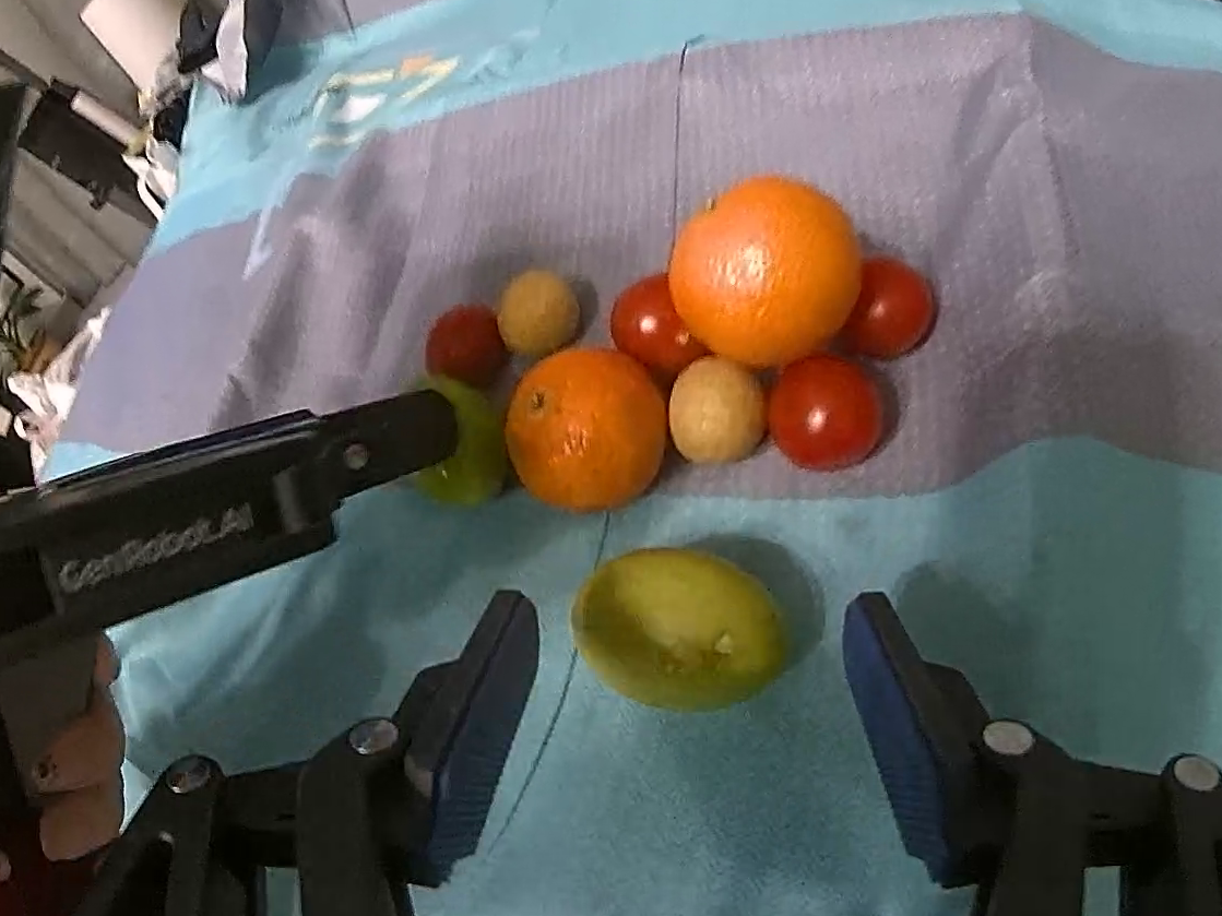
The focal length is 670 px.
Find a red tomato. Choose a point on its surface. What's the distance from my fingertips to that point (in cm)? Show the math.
Where the fingertips would meet: pixel (704, 621), depth ≈ 12.9 cm
Red tomato: pixel (826, 411), depth ≈ 15.0 cm
Ahead = object depth − fingertip depth = 15.0 − 12.9 = 2.1 cm
Right of the fingertips ≈ 2.8 cm
Down from the fingertips ≈ -4.2 cm
Straight-line distance = √(ahead² + right² + down²) = √(2.1² + 2.8² + (-4.2)²) = 5.5 cm
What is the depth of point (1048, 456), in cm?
11.9
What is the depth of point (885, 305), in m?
0.159
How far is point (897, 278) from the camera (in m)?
0.160
